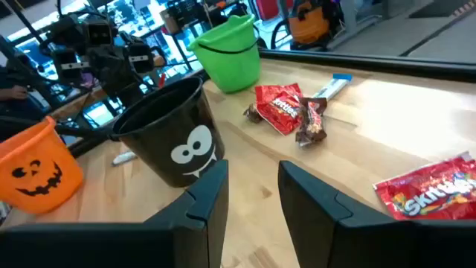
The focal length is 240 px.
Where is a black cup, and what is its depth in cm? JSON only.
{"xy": [164, 127], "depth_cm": 29.2}
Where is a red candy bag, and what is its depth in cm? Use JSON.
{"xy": [430, 193], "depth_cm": 18.8}
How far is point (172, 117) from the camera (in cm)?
29.0
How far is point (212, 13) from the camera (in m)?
4.283
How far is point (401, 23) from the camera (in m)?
2.717
